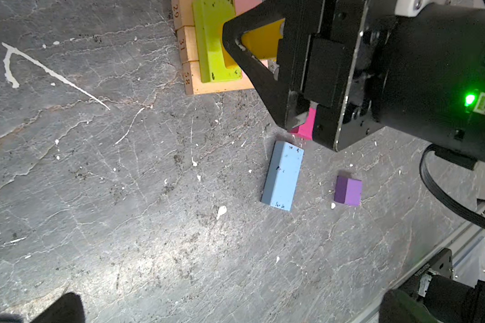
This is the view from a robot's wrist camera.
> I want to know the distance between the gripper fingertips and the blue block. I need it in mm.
209 mm
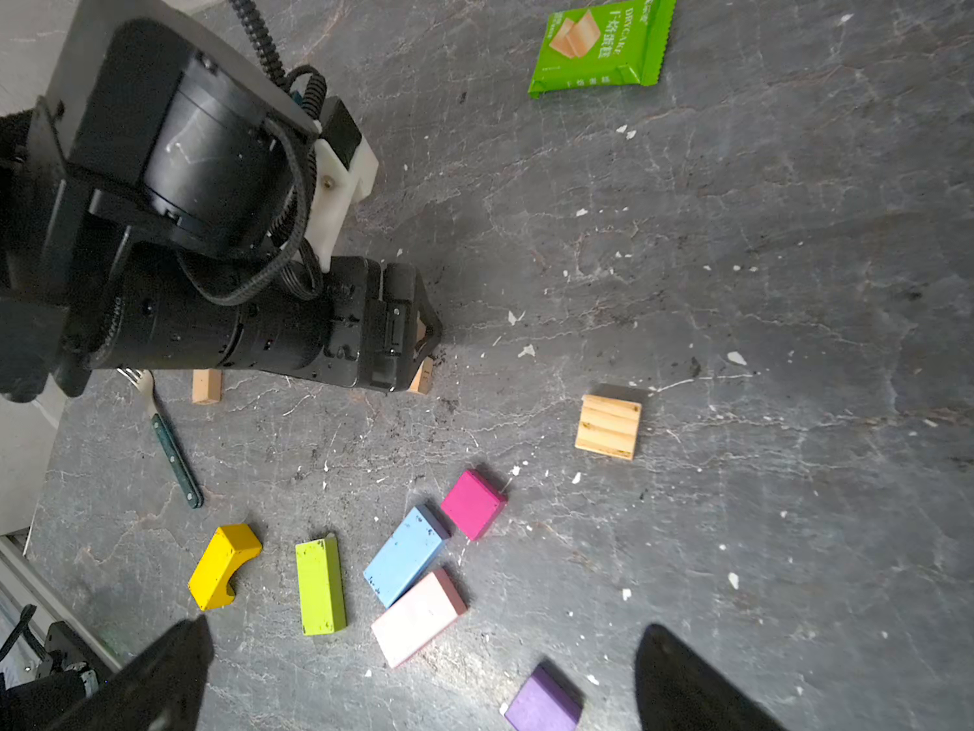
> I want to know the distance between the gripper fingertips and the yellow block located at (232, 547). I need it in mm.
302 mm
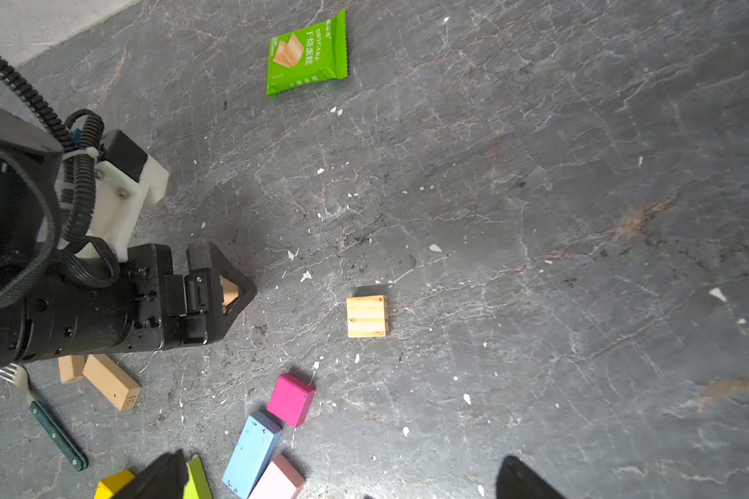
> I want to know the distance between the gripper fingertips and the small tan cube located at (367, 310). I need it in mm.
155 mm
